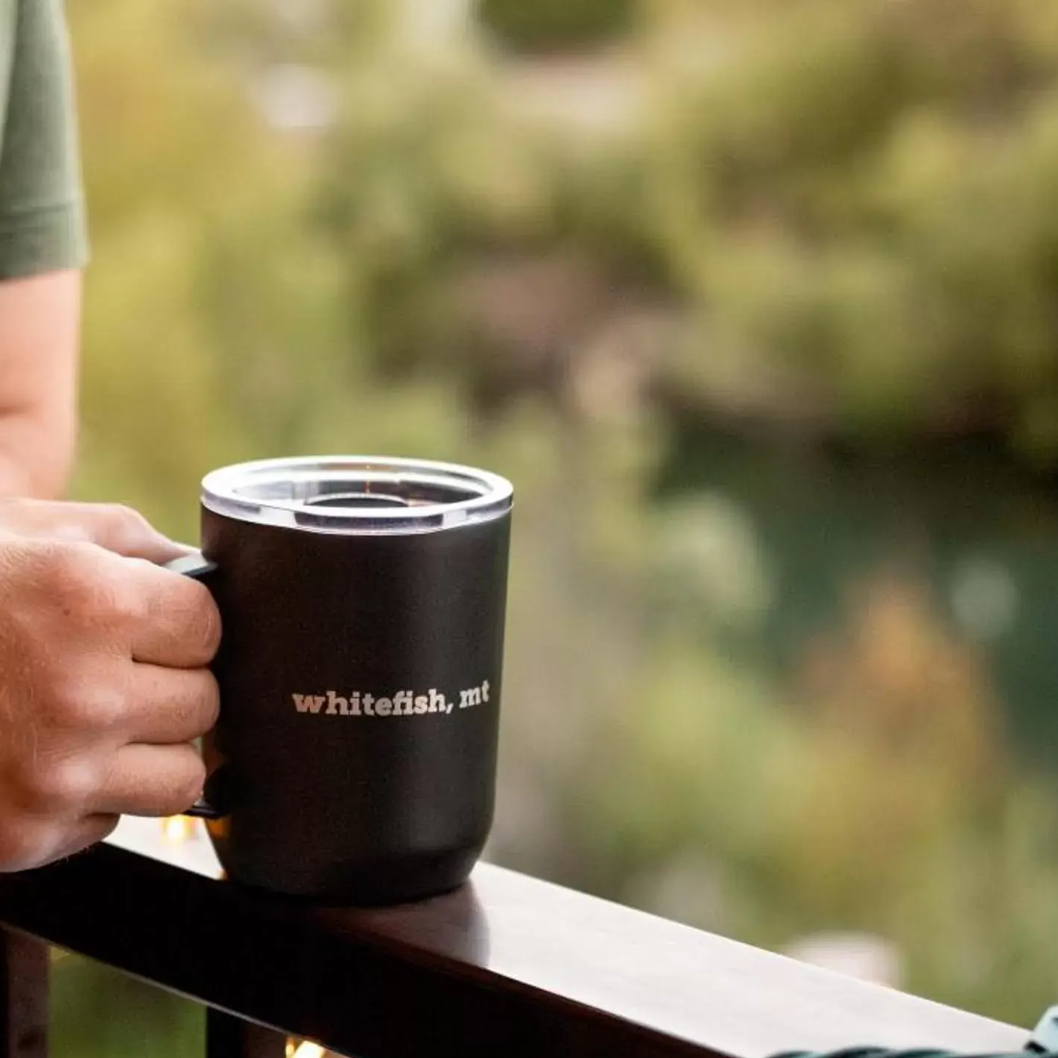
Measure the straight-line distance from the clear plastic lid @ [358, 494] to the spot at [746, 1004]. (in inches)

7 inches.

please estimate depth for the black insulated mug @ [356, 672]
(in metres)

0.87 metres.

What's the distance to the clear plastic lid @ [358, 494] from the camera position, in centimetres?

91 centimetres.

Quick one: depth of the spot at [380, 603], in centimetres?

86 centimetres.

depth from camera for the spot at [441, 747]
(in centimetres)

89 centimetres.

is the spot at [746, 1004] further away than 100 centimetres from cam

No.

